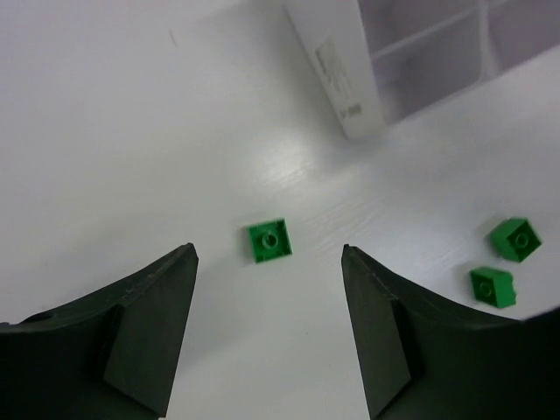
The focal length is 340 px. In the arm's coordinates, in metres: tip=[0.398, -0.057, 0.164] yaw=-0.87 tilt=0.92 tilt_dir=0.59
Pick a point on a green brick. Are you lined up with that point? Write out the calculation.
Green brick: at (493, 284)
Going straight down, the gripper lands at: (251, 239)
Offset right in the picture ≈ 0.222 m
Offset up in the picture ≈ -0.046 m
Picture right, in the arm's axes = (cos(yaw), sin(yaw)) = (cos(-0.87), sin(-0.87)) = (0.645, -0.764)
Picture up, in the arm's axes = (-sin(yaw), cos(yaw)) = (0.764, 0.645)
Move = offset right × picture right + offset up × picture up = 0.222 × (0.645, -0.764) + (-0.046) × (0.764, 0.645) = (0.108, -0.199) m
New position = tip + move = (0.398, -0.057) + (0.108, -0.199) = (0.506, -0.256) m
Length of the move = √(0.108² + (-0.199)²) = 0.226 m
Lined up (within 0.02 m)? 0.226 ≥ 0.02, so no
